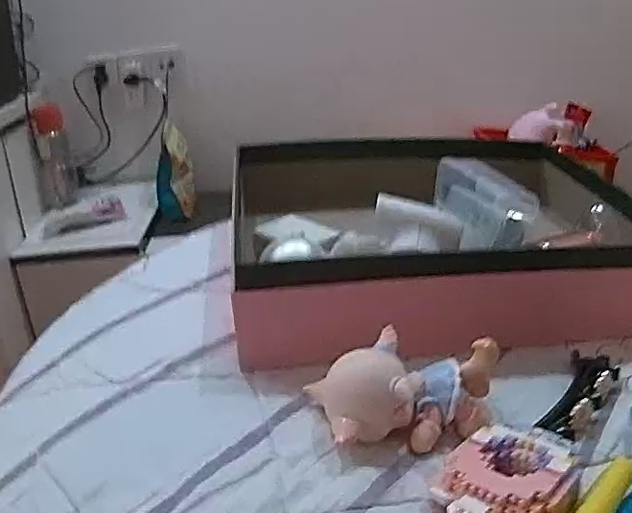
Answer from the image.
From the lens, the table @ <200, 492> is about 21.8 centimeters away.
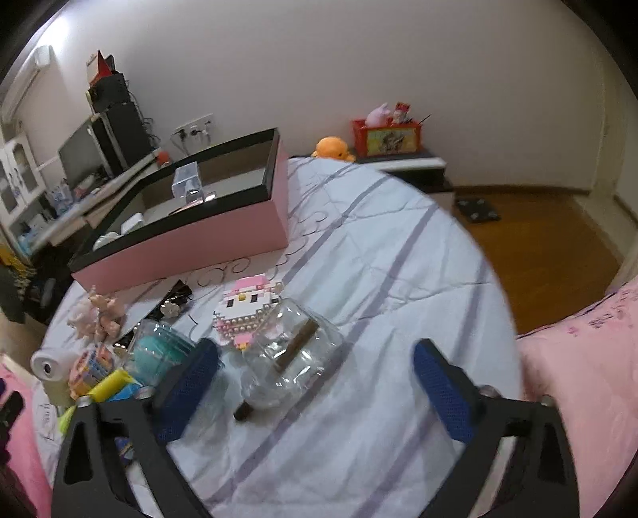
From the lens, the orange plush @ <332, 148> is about 98.9 centimeters away.
